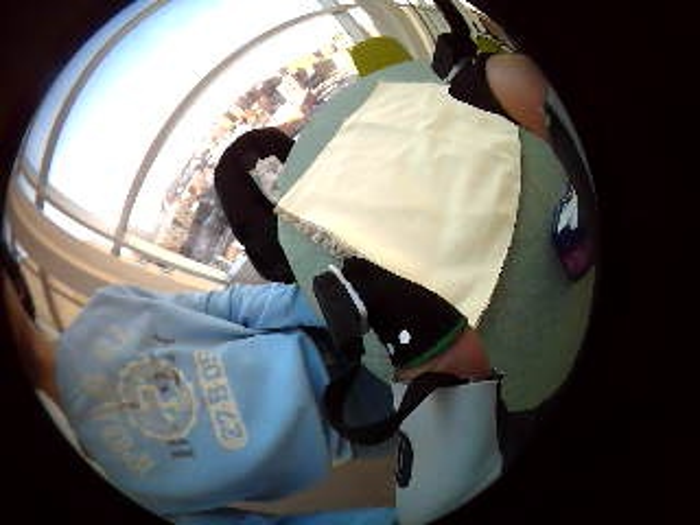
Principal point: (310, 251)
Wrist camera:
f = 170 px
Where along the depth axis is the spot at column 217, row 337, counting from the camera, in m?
0.247

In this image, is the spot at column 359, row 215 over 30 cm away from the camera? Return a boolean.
false

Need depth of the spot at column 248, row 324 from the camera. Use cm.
29.2

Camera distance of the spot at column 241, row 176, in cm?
63.7

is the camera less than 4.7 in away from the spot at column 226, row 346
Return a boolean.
false

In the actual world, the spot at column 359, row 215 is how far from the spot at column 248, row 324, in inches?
10.7

